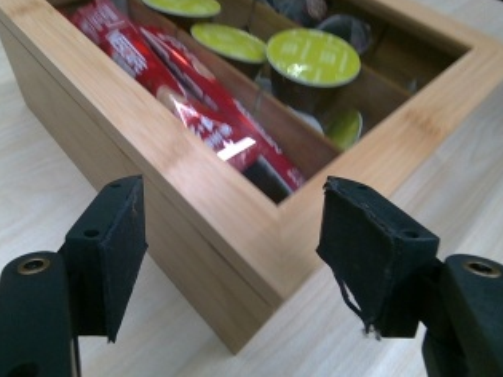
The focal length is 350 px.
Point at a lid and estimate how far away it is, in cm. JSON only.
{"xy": [310, 55], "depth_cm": 19.4}
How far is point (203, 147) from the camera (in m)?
0.14
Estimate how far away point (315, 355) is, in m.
0.18
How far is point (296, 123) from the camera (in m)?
0.17
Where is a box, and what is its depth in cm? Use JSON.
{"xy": [232, 242], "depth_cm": 11.5}
